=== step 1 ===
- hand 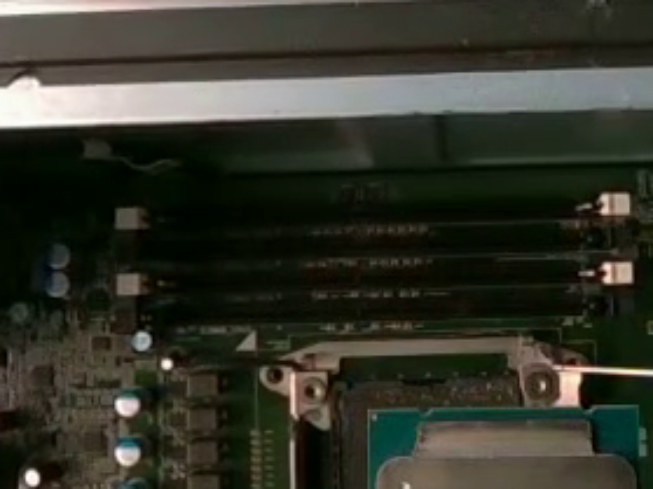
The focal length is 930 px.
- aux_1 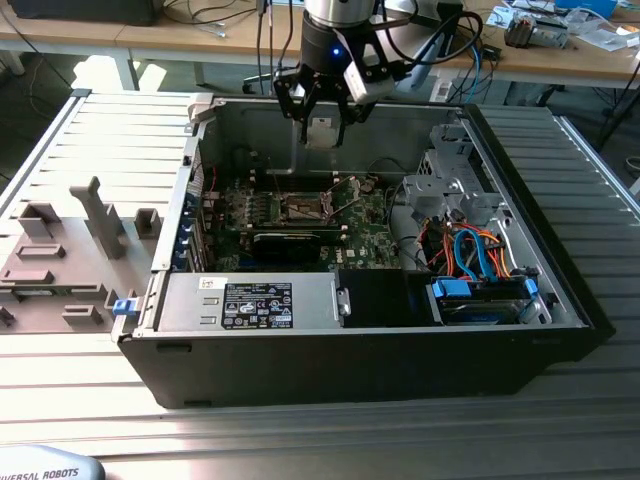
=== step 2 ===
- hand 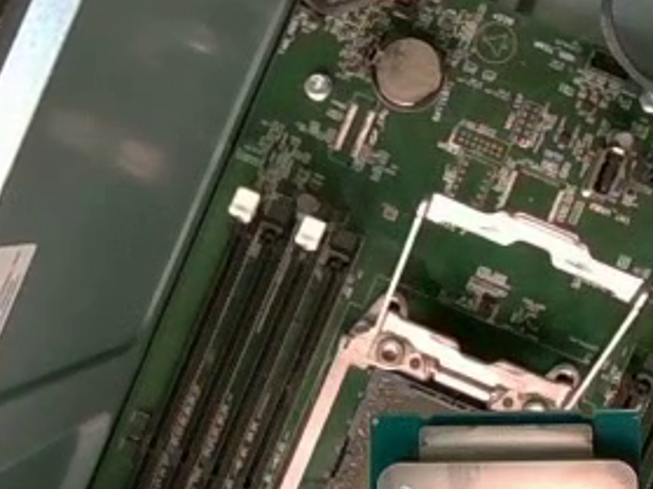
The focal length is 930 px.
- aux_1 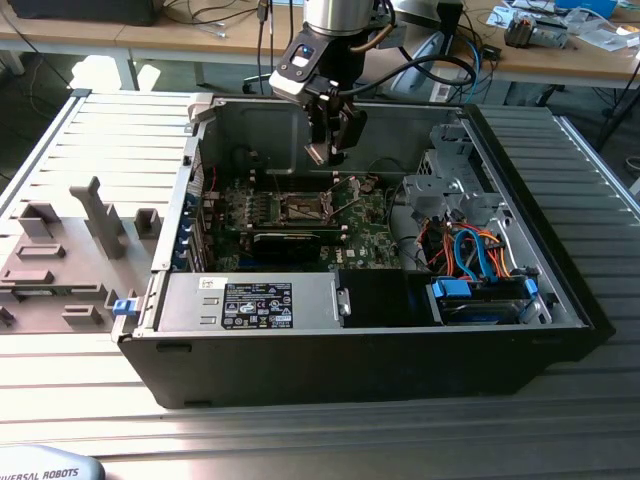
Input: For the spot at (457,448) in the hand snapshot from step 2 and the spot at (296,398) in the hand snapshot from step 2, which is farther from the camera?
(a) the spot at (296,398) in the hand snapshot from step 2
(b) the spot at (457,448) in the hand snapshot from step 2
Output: (a)
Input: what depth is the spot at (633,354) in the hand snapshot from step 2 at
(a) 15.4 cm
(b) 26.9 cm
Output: (b)
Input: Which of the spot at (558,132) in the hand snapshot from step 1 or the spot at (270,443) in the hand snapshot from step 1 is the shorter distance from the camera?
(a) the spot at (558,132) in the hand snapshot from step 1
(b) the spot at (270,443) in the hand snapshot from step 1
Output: (a)
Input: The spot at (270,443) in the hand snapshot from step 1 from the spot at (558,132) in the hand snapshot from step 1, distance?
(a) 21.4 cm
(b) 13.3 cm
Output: (b)
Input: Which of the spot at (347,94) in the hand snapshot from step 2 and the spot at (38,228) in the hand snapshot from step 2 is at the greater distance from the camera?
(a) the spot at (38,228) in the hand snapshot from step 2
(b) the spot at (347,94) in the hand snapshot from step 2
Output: (b)
